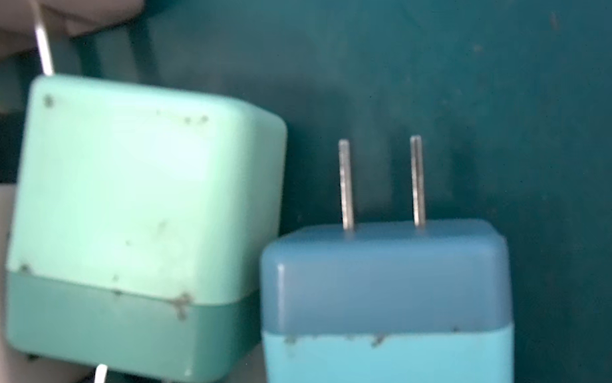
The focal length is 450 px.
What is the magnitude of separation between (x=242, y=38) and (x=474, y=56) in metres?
0.05

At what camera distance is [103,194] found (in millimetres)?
84

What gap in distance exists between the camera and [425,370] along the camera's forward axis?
2.70 inches

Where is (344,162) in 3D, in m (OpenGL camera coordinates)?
(0.008, 0.005, -0.085)

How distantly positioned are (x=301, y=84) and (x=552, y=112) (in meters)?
0.05

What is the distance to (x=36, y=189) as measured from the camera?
8.7 centimetres

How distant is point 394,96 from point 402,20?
0.58 inches

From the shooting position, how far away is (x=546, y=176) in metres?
0.09

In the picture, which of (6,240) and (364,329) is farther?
(6,240)

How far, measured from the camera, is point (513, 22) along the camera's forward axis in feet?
0.29

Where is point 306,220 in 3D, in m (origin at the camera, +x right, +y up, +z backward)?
(0.001, -0.006, -0.100)

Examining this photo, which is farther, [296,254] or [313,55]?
[313,55]

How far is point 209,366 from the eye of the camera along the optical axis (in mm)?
81

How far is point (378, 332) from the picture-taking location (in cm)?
7.1

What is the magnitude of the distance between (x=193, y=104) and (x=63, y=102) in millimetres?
23

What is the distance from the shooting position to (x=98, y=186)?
8.4 cm

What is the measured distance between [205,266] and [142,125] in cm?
2.4

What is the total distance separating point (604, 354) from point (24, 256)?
112 millimetres

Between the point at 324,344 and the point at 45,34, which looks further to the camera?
the point at 45,34

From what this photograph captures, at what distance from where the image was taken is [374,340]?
0.232 ft

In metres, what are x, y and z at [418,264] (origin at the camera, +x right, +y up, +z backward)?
(0.018, -0.011, -0.069)
